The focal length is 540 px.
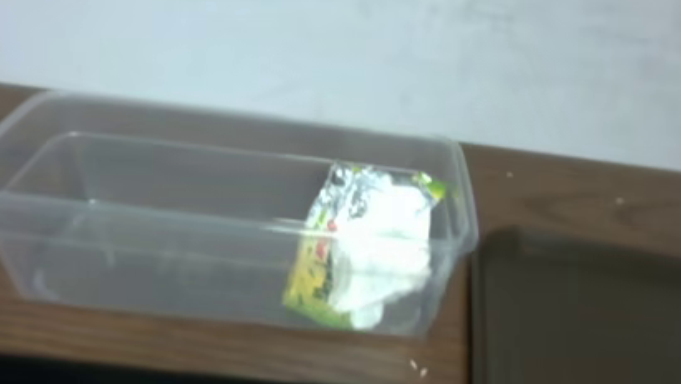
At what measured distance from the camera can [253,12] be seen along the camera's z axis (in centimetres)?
55.1

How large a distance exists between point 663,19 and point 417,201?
0.342 m

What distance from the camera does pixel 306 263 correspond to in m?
0.330

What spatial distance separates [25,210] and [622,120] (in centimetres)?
56.1

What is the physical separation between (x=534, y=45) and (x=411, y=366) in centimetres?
35.4

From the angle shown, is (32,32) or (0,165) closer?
(0,165)

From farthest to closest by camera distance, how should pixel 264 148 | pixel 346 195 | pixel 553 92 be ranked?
pixel 553 92, pixel 264 148, pixel 346 195

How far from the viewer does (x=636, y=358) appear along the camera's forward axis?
0.380m

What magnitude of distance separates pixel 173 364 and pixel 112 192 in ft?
0.597

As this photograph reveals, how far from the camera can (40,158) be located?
0.402 m

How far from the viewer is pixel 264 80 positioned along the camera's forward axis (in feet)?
1.943

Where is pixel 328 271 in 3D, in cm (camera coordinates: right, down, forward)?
(-0.7, 5.0, 33.5)

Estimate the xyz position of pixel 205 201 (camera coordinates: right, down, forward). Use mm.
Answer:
(-115, 9, 468)

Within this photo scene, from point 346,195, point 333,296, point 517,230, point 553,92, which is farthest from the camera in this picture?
point 553,92

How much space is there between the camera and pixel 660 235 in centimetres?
50.7

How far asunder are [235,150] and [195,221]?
0.133m

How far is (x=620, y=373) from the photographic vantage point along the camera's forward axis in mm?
368

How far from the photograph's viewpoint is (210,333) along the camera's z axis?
14.63 inches

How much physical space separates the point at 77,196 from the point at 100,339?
5.71 inches

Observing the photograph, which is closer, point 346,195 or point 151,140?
point 346,195

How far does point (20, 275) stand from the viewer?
361mm

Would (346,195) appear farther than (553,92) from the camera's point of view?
No

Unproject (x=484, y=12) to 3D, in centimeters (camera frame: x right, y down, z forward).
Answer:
(14.0, -17.4, 53.0)
